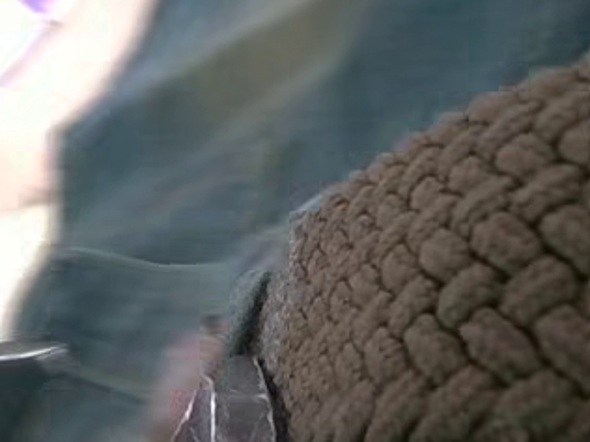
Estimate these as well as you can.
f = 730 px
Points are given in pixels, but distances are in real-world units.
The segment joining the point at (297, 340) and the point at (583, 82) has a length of 3.5 centimetres.
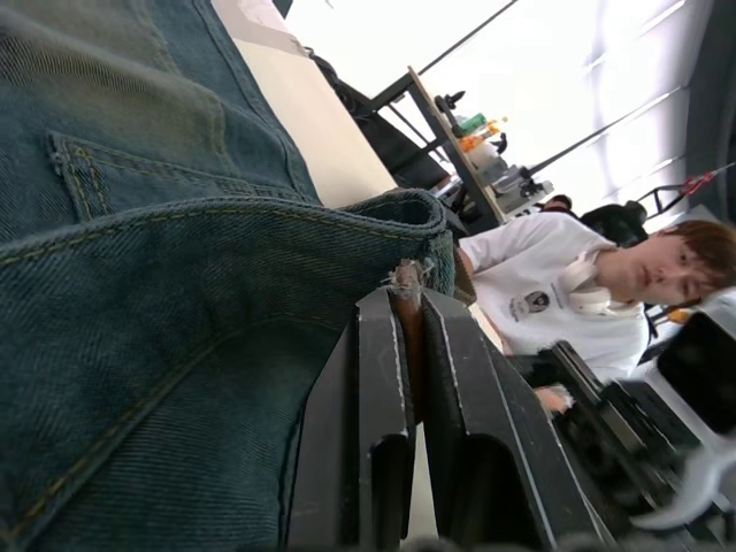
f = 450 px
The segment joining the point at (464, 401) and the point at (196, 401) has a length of 7.7 centimetres.
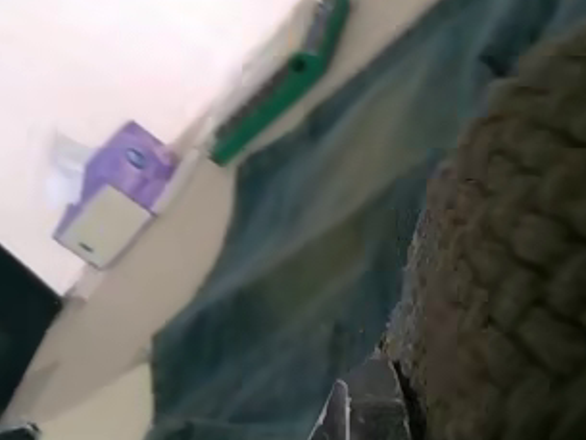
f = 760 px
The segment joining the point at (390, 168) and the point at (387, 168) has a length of 0.5 centimetres.
